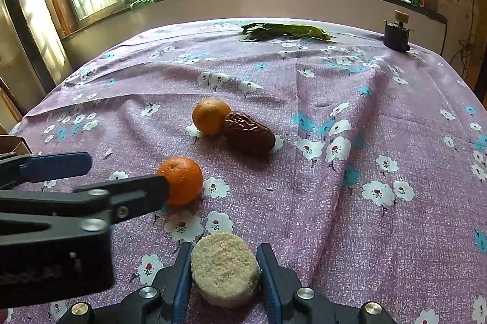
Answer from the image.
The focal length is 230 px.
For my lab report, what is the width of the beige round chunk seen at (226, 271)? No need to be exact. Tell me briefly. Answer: I'd say 3 cm.
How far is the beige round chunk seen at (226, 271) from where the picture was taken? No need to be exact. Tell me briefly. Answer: Its depth is about 10 cm.
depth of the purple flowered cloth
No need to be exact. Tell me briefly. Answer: Its depth is about 13 cm.
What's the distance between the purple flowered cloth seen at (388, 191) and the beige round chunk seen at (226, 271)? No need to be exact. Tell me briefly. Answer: About 13 cm.
